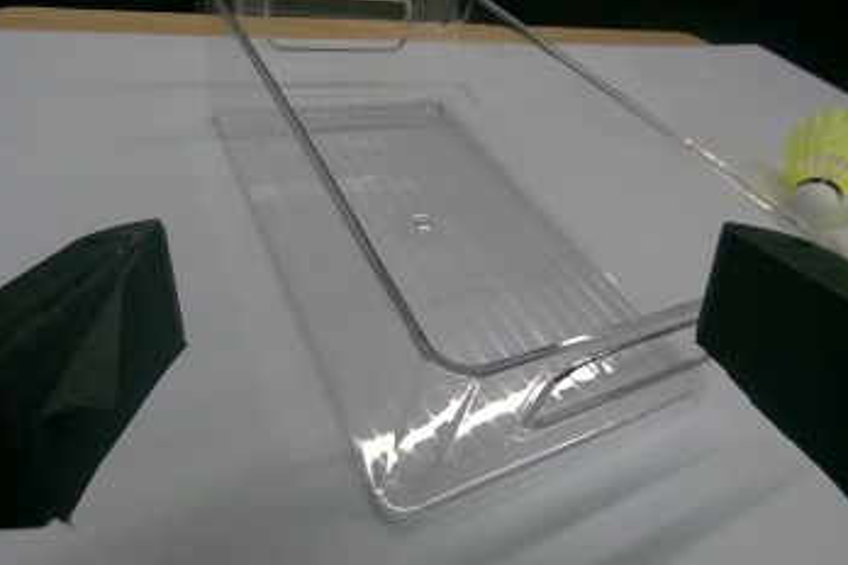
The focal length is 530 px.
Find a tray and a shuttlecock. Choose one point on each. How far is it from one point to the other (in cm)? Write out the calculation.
Tray: at (444, 166), depth: about 30.6 cm
Shuttlecock: at (841, 144), depth: about 34.4 cm
Offset in the image plane: about 26.5 cm
Depth offset = 34.4 - 30.6 = 3.8 cm
Distance = sqrt(offset in the image plane^2 + depth offset^2) = sqrt(26.5^2 + 3.8^2) = 26.8 cm
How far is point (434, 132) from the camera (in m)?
0.334
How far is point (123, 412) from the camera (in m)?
0.072
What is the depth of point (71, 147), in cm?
25.2
